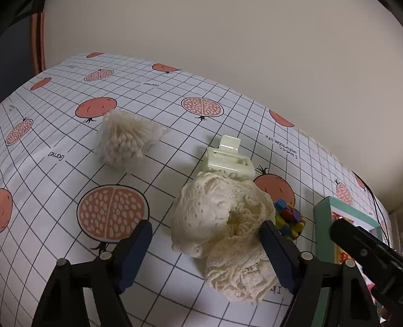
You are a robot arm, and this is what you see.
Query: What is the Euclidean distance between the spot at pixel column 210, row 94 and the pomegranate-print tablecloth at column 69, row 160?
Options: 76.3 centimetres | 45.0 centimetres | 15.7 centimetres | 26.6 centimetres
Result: 26.6 centimetres
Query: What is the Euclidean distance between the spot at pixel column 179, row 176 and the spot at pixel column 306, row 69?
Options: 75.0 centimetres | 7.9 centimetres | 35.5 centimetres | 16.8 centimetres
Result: 35.5 centimetres
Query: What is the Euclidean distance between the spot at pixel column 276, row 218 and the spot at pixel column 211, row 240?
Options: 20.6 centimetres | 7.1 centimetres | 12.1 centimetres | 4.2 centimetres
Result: 7.1 centimetres
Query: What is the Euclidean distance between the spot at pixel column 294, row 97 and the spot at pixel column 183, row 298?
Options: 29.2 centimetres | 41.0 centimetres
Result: 41.0 centimetres
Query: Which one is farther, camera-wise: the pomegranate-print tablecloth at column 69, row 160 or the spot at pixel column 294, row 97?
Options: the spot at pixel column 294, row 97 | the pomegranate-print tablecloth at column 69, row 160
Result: the spot at pixel column 294, row 97
